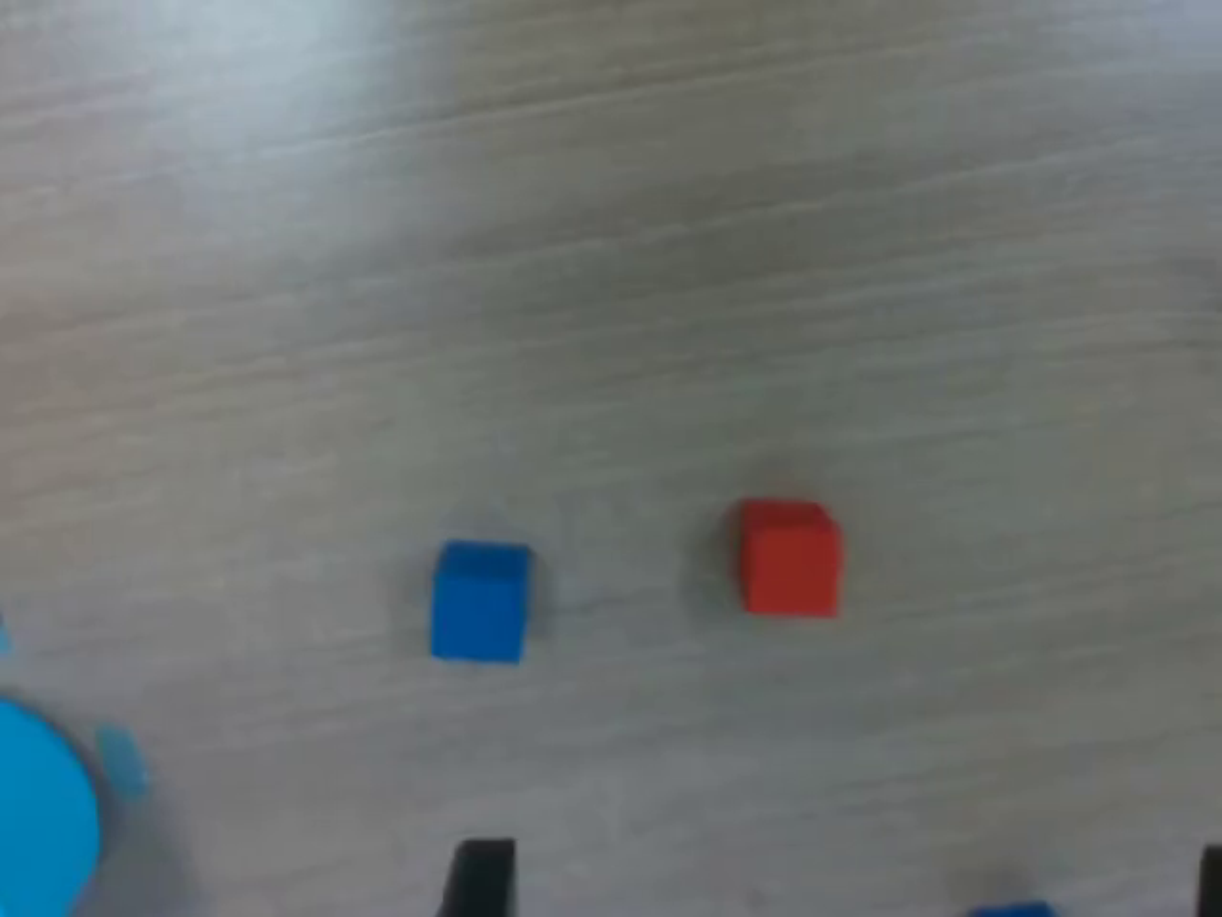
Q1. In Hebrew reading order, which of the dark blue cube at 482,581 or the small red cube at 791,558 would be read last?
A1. the dark blue cube

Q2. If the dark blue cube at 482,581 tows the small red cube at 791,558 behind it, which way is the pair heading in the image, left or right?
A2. left

